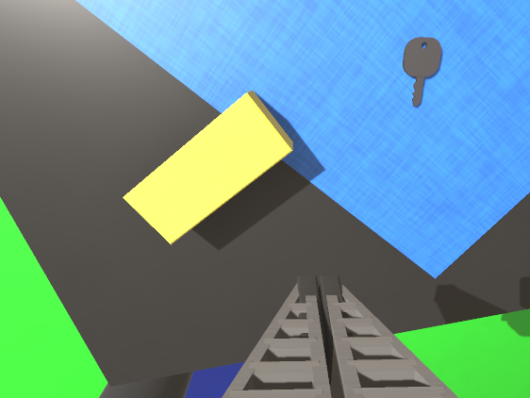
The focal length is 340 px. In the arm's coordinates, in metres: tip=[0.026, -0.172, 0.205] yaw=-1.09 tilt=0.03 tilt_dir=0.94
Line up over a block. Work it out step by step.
Block: at (211, 168)
Going straight down, the gripper lands at: (304, 175)
Gap right in the image ≈ -0.062 m
Gap up in the image ≈ 0.014 m
Image right, in the arm's axes = (cos(yaw), sin(yaw)) = (cos(-1.09), sin(-1.09)) = (0.462, -0.887)
Image up, in the arm's axes = (-sin(yaw), cos(yaw)) = (0.887, 0.462)
Move = gap right × image right + gap up × image up = -0.062 × (0.462, -0.887) + 0.014 × (0.887, 0.462) = (-0.016, 0.061) m
New position = tip + move = (0.026, -0.172) + (-0.016, 0.061) = (0.010, -0.111) m
Distance to move = √((-0.016)² + 0.061²) = 0.063 m
Lined up before moving (within 0.02 m)? 0.063 ≥ 0.02, so no
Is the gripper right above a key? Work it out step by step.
Key: at (421, 61)
Going straight down, the gripper lands at: (304, 175)
Gap right in the image ≈ 0.078 m
Gap up in the image ≈ 0.081 m
Image right, in the arm's axes = (cos(yaw), sin(yaw)) = (cos(-1.09), sin(-1.09)) = (0.462, -0.887)
Image up, in the arm's axes = (-sin(yaw), cos(yaw)) = (0.887, 0.462)
Move = gap right × image right + gap up × image up = 0.078 × (0.462, -0.887) + 0.081 × (0.887, 0.462) = (0.108, -0.032) m
New position = tip + move = (0.026, -0.172) + (0.108, -0.032) = (0.134, -0.204) m
Distance to move = √(0.108² + (-0.032)²) = 0.113 m
Lined up (within 0.02 m)? 0.113 ≥ 0.02, so no
